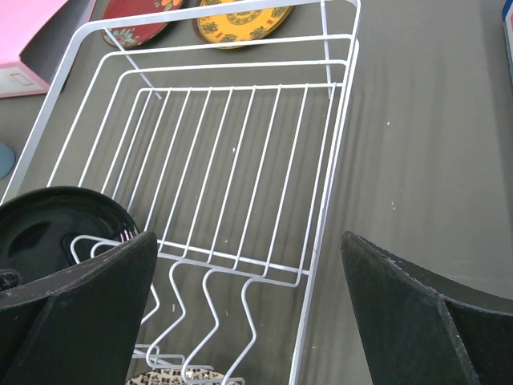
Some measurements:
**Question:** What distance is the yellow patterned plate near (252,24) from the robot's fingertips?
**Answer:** 36.4 centimetres

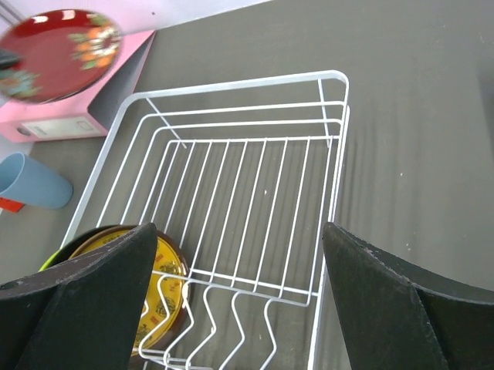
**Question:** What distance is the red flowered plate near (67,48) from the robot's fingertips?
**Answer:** 37.7 centimetres

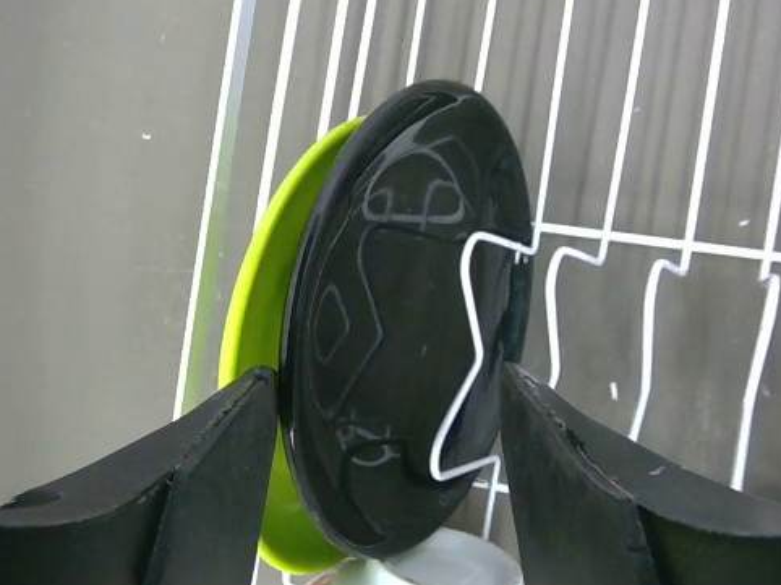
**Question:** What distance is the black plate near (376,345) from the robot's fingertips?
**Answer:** 2.6 centimetres

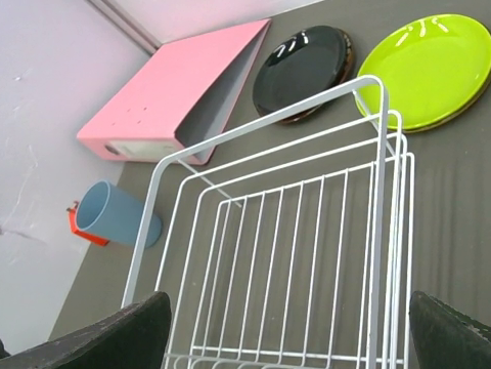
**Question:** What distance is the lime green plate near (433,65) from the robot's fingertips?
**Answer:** 40.4 centimetres

